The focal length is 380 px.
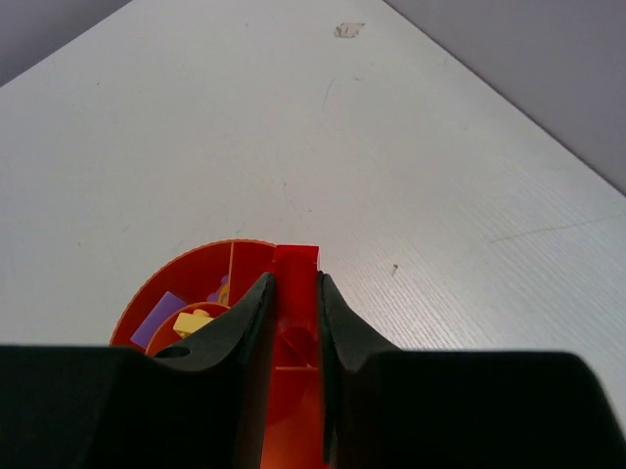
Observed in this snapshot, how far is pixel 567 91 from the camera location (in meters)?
0.276

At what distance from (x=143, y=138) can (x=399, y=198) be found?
28.3 centimetres

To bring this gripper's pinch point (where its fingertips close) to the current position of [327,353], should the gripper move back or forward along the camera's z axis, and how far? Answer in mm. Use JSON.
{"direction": "back", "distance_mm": 74}

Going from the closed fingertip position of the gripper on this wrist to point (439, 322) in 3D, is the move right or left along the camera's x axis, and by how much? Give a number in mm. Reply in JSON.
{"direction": "right", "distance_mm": 98}

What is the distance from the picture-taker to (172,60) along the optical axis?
0.449 m

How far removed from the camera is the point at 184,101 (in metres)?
0.420

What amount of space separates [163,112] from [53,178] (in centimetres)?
14.4

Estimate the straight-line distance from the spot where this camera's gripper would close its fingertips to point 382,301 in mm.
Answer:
159

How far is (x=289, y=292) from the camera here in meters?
0.133

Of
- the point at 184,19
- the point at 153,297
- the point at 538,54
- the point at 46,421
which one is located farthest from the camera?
the point at 184,19

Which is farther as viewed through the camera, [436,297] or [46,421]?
[436,297]

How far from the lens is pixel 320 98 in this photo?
37.8cm

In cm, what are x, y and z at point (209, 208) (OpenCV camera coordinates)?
(-9.7, -3.0, 36.0)

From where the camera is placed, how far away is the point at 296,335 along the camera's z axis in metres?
0.130

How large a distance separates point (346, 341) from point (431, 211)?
249 mm

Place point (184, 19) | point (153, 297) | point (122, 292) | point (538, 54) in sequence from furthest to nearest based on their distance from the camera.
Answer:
point (184, 19), point (122, 292), point (538, 54), point (153, 297)

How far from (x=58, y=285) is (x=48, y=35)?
0.380m

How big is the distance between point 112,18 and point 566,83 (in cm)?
54.3

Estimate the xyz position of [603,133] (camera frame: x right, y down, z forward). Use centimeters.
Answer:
(20.8, -7.6, 27.0)

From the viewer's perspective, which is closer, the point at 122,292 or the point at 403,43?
the point at 122,292

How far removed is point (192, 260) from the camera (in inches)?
9.52

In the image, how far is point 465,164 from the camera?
319 mm

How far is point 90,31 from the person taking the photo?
1.668ft

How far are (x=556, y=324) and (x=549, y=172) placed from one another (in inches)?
4.73

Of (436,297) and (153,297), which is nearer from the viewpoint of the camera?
(153,297)

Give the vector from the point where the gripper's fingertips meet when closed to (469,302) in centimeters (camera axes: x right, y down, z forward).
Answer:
(12.1, 2.9, 13.0)

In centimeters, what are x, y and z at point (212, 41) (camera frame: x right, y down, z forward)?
(-11.8, -23.3, 44.5)
